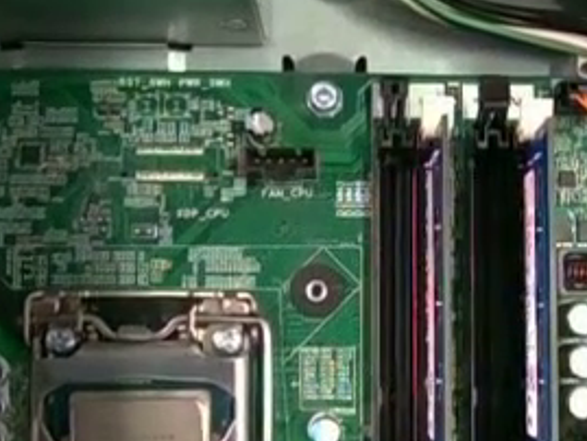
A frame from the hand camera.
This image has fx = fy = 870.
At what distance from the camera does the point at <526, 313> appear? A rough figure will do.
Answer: 17 cm or so.
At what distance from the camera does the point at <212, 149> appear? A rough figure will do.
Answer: 20 cm or so.
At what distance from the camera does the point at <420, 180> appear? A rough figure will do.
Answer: 19 cm or so.
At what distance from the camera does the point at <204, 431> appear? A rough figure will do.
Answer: 19 cm or so.
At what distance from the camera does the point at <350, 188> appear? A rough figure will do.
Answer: 20 cm or so.
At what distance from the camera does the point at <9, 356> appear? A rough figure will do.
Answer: 19 cm or so.
